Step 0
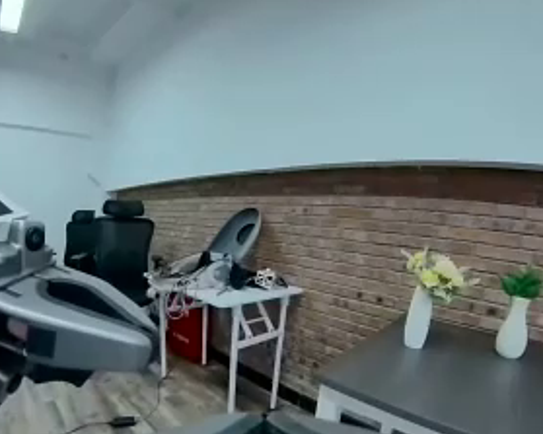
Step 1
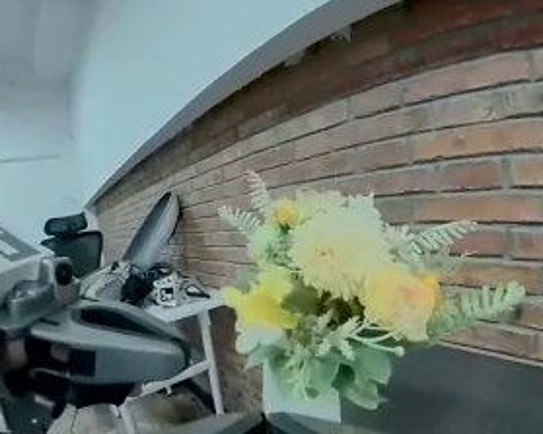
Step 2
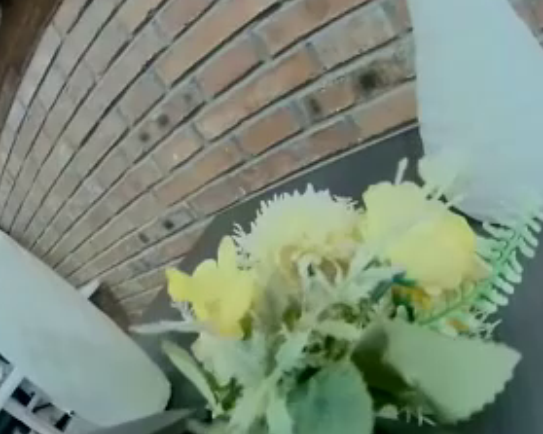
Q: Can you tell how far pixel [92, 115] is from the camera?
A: 1.9 ft
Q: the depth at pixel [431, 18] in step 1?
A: 1.6 ft
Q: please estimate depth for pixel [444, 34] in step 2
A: 0.5 ft
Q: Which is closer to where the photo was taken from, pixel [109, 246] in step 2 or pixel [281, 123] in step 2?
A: pixel [281, 123] in step 2
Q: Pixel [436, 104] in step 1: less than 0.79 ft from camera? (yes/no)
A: no
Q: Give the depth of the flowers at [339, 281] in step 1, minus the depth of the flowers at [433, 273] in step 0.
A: -2.1 ft
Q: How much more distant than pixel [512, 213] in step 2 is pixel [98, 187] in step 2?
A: 1.7 ft
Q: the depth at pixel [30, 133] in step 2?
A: 2.1 ft
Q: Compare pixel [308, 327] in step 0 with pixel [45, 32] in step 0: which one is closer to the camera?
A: pixel [308, 327] in step 0
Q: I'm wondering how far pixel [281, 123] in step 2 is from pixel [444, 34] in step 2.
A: 1.1 ft
